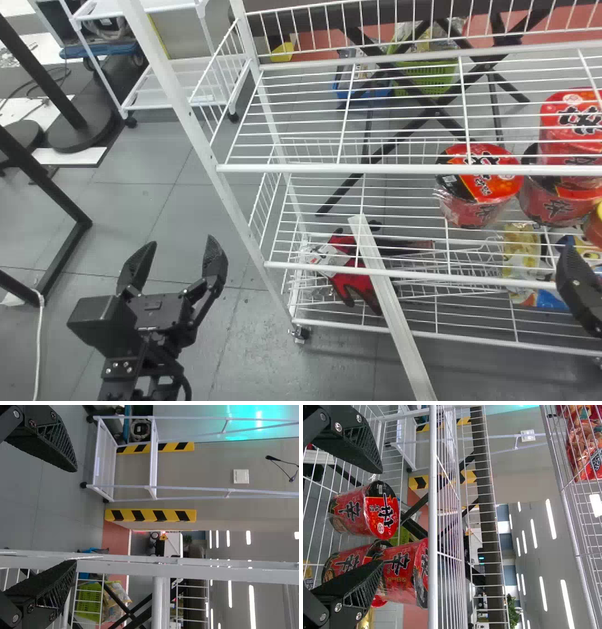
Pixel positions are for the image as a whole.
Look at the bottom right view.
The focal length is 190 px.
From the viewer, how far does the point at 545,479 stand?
1.767m

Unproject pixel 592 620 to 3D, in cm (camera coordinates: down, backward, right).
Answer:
(22.1, -38.5, 28.9)

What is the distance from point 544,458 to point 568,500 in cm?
131.8

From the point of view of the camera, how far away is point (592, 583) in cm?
40.3

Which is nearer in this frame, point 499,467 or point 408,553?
point 408,553

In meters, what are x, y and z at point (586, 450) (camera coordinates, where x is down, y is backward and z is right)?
(-0.139, -0.385, 0.278)

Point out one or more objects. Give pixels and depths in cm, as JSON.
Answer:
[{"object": "snack bag", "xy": [585, 449], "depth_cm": 38.6}]

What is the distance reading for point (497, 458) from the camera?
1.690m

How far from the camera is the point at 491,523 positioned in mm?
491

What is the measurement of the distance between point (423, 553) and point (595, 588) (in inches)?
14.92

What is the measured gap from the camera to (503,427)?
178.6cm

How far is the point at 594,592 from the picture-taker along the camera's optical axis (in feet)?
1.307

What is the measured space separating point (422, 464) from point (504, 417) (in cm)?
94.1

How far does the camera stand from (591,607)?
390mm

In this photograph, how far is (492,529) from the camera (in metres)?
0.485

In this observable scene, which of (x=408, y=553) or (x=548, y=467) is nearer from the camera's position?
(x=408, y=553)

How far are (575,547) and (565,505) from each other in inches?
4.23
